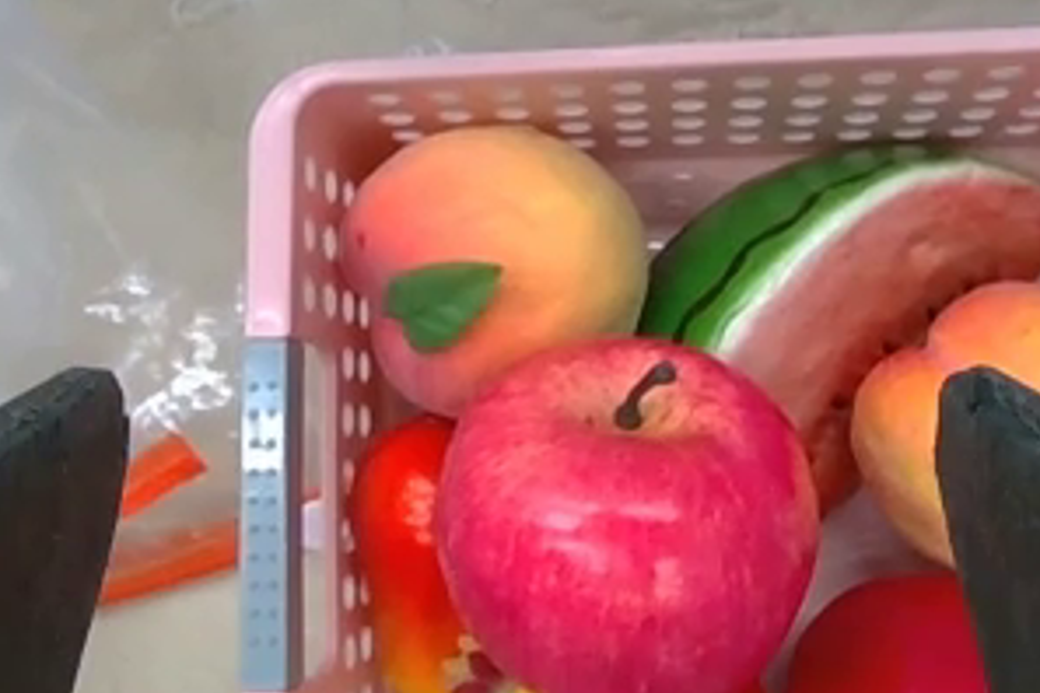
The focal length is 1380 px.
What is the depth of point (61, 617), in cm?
13.0
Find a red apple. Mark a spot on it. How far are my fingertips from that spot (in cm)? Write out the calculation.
Where the fingertips would meet: pixel (527, 399), depth ≈ 15.0 cm
Red apple: pixel (628, 505), depth ≈ 26.2 cm
Ahead = object depth − fingertip depth = 26.2 − 15.0 = 11.2 cm
Right of the fingertips ≈ 1.8 cm
Down from the fingertips ≈ 3.2 cm
Total distance = √(ahead² + right² + down²) = √(11.2² + 1.8² + 3.2²) = 11.8 cm
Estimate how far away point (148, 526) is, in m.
0.387
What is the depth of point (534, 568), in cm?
26.3
